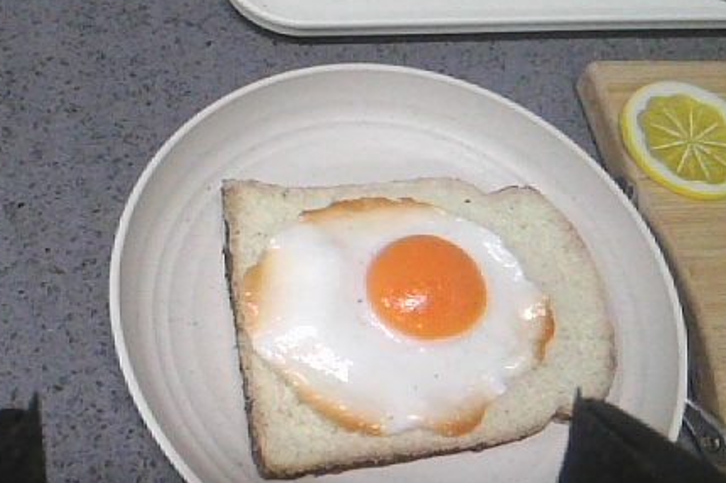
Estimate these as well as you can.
The bread at (296, 441) is approximately 14cm in width.
